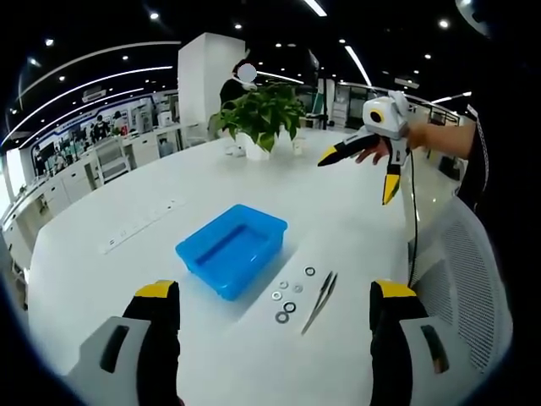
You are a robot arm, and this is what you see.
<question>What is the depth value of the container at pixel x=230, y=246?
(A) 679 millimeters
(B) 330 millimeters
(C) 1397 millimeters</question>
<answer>(B)</answer>
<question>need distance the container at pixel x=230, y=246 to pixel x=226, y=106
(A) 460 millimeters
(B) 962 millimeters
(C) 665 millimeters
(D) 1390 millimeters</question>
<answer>(C)</answer>
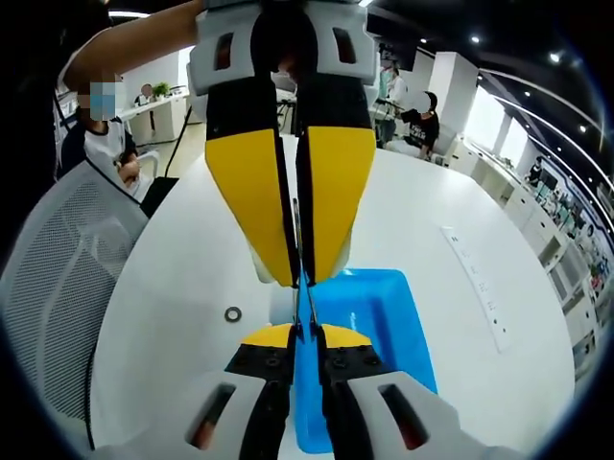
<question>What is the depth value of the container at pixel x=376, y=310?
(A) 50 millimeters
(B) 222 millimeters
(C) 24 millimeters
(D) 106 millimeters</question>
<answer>(B)</answer>
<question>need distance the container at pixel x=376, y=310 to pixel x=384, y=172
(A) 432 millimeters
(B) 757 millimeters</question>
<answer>(A)</answer>
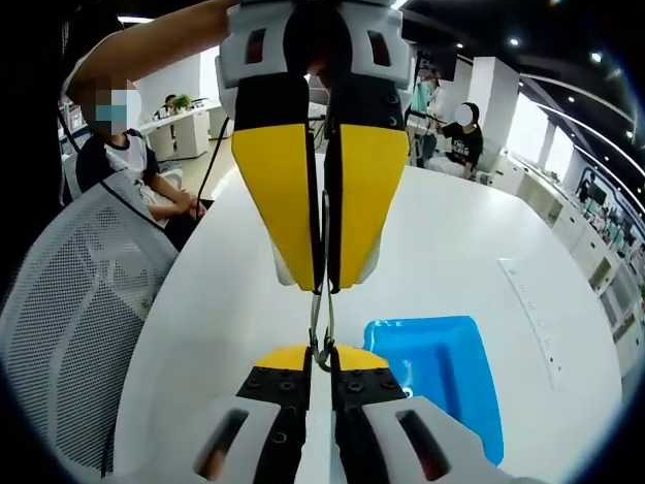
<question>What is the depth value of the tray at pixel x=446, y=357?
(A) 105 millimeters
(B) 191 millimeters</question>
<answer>(B)</answer>
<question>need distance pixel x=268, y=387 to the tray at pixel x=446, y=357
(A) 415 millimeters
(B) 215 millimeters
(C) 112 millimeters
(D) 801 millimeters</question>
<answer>(B)</answer>
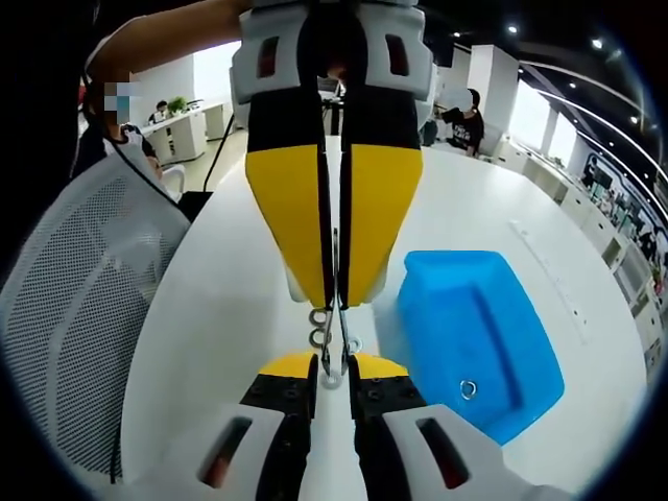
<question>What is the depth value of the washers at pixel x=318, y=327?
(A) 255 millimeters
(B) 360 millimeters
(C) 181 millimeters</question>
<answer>(C)</answer>
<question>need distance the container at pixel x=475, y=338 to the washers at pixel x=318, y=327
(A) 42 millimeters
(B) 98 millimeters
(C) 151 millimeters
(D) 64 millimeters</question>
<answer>(C)</answer>
